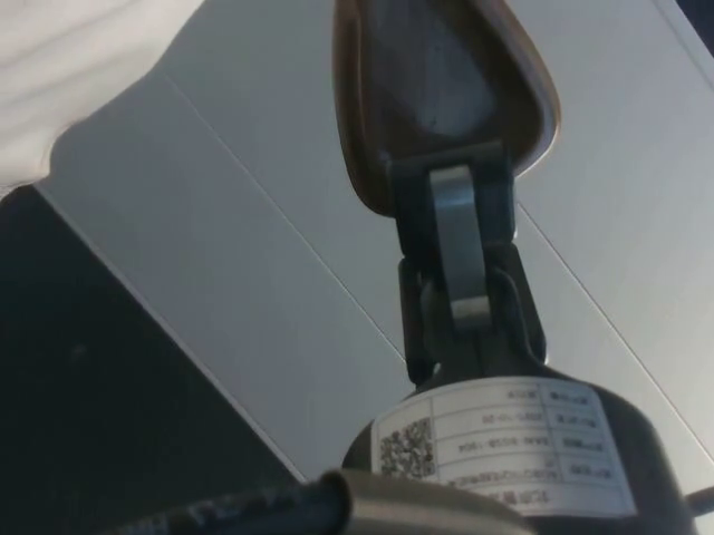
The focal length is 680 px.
Please compute the straight-line distance between point (590, 167) and point (374, 404). I need it in meters.
=> 0.73 m
I need the actual distance from point (206, 44) to point (537, 29), not the on-screen one. I need it in meters.
=> 0.64 m
Estimate the camera's range to point (590, 167). I need it in meters.
=> 1.37 m
How far is point (77, 48) to point (688, 312) in meters?
=> 1.30 m
